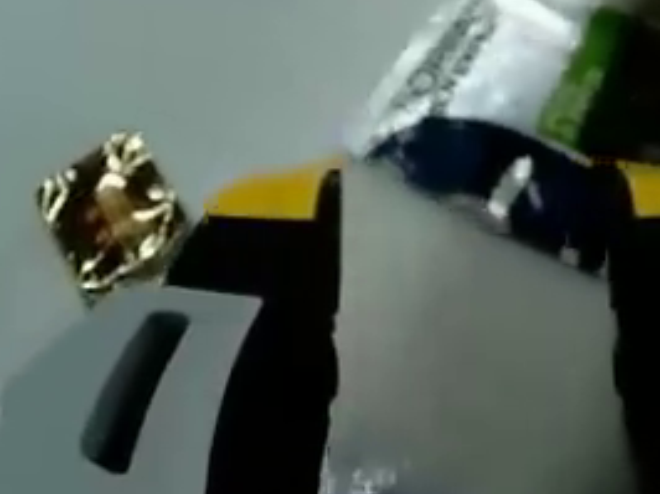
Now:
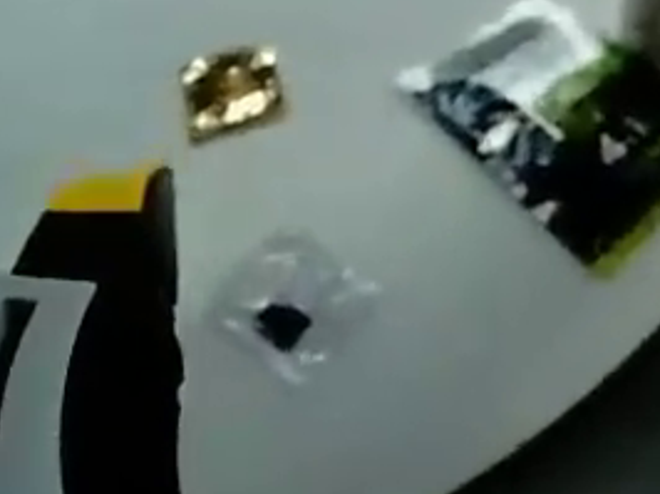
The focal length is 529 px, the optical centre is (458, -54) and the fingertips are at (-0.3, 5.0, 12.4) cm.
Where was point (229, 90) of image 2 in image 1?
[107, 219]
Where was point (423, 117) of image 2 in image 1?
[392, 183]
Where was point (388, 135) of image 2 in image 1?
[359, 223]
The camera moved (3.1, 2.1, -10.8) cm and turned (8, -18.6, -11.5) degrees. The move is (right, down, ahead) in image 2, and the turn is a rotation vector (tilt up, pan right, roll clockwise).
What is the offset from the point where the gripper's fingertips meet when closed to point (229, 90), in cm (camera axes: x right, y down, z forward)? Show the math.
In image 1: (107, 219)
Lens distortion: too large to triangulate
Estimated depth ≈ 29.0 cm
Right of the camera ≈ -13.8 cm
Down from the camera ≈ 8.7 cm
From the fingertips = (right, down, depth) − fingertips = (-13.8, 8.7, 29.0) − (-0.3, 5.0, 12.4) = (-13.5, 3.7, 16.6) cm
Between the fingers? no
